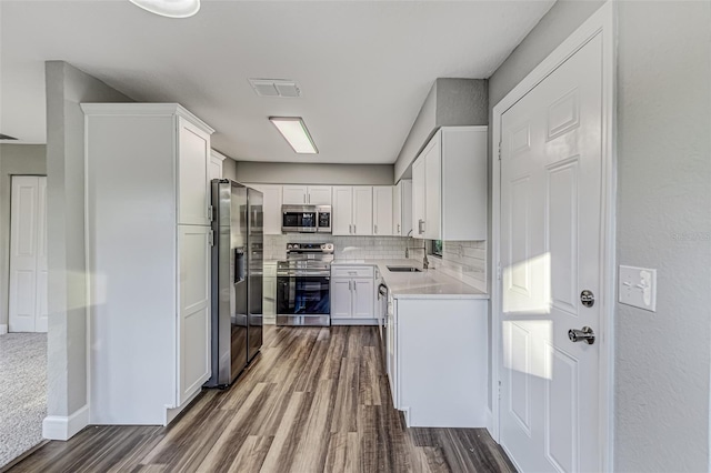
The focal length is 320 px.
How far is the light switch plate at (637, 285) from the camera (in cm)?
104.4
